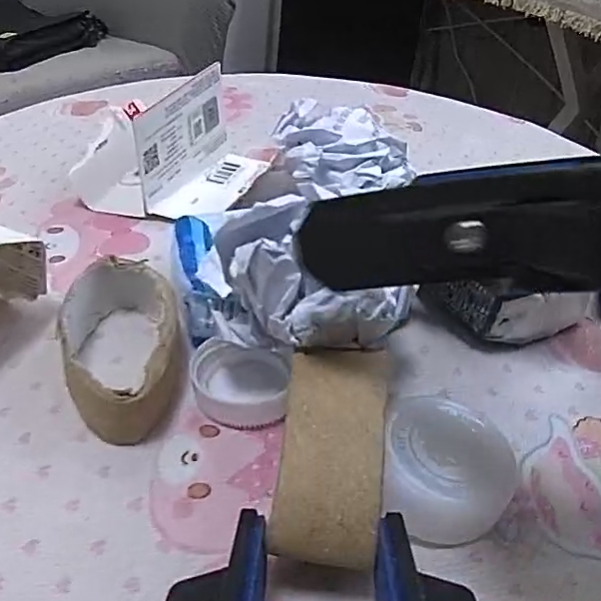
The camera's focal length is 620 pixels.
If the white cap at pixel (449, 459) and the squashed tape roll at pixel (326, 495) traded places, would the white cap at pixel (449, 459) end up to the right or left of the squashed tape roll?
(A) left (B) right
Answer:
A
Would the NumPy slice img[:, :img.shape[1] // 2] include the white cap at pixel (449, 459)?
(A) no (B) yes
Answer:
A
